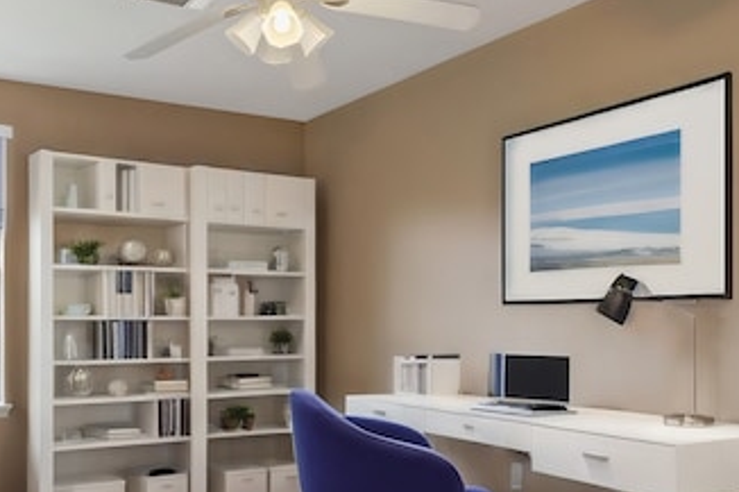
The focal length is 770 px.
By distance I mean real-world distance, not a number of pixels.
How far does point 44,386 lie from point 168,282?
104cm

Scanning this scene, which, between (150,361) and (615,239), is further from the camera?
(150,361)

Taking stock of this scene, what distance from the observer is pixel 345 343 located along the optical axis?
4.86 metres

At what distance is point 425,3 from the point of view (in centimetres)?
255

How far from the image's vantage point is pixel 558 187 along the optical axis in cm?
356

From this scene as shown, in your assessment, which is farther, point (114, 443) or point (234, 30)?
point (114, 443)

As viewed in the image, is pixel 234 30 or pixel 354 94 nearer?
pixel 234 30

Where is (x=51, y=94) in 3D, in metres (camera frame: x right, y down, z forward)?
(-1.86, -0.88, 4.36)

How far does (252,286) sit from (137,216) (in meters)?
1.00

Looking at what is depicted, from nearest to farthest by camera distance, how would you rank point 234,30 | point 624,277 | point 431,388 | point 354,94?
1. point 234,30
2. point 624,277
3. point 431,388
4. point 354,94

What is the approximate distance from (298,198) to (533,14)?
181 centimetres

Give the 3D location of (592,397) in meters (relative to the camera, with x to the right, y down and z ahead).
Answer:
(0.94, 0.66, 3.37)

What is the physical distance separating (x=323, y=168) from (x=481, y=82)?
4.87 feet

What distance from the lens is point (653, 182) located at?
3.19 meters

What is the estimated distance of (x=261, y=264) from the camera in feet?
15.9

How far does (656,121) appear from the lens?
3198 mm

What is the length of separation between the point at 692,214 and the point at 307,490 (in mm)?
1758

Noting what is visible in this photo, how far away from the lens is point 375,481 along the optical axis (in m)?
2.32

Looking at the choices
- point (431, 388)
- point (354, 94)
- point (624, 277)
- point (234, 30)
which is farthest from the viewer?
point (354, 94)

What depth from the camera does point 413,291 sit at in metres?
4.34

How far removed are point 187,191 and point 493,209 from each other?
1.75m

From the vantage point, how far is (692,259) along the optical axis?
3.03 metres

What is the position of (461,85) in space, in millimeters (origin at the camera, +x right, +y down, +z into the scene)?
(450, -813, 4112)
